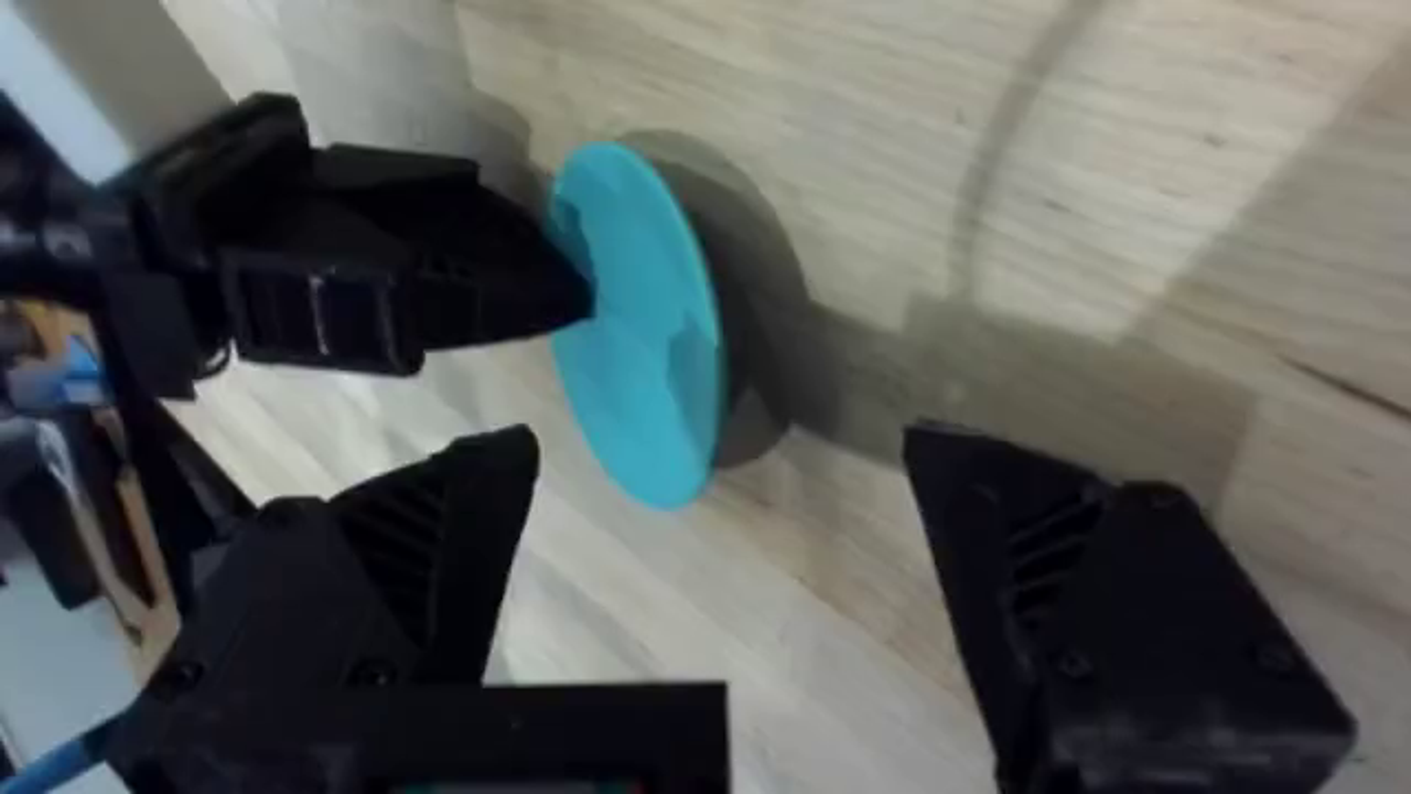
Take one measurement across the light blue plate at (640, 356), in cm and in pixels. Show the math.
Real size ≈ 11.4 cm
Edges: (601, 144), (668, 509)
Apparent size = sqrt((668 - 601)^2 + (509 - 144)^2) = 371 px
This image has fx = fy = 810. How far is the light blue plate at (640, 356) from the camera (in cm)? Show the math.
Depth = focal length * real size / apparent size = 810 * 11.4 / 371 = 24.9 cm
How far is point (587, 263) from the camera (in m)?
0.273
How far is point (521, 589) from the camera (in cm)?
41.0
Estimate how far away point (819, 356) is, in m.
0.234
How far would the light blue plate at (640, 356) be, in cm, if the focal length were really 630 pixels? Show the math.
Depth = focal length * real size / apparent size = 630 * 11.4 / 371 = 19.4 cm
